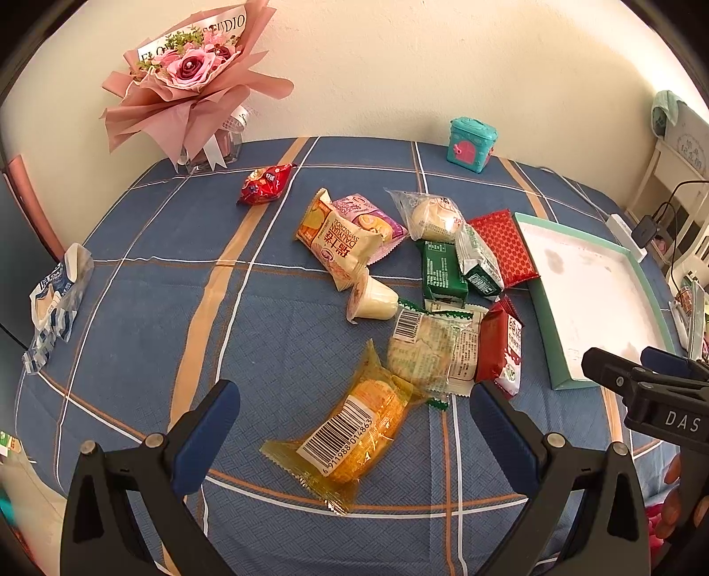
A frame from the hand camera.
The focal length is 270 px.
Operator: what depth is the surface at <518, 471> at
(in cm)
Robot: 6.1
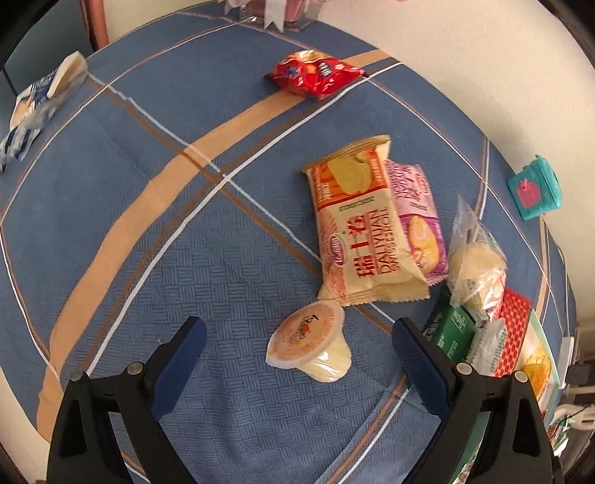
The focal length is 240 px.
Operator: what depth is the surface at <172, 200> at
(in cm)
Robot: 14.3
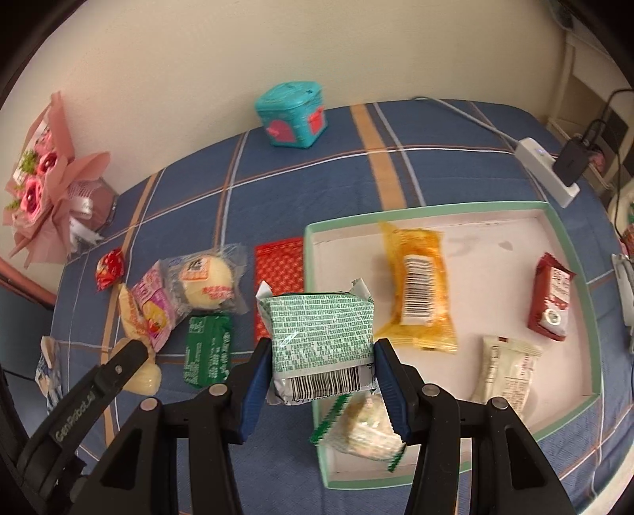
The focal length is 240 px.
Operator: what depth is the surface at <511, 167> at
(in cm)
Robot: 23.9
